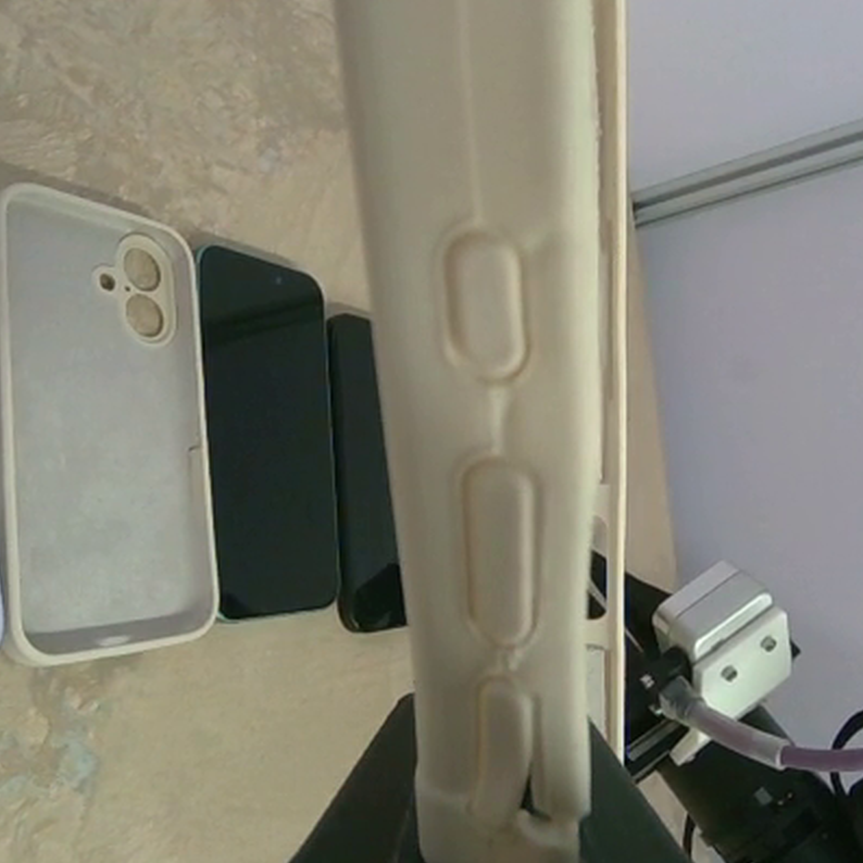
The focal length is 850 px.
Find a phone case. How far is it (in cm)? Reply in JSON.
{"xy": [94, 377], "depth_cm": 28.3}
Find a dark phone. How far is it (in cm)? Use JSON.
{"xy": [370, 590], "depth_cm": 38.1}
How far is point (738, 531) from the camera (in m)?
0.796
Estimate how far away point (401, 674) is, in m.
0.401
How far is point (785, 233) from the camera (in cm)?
80.1
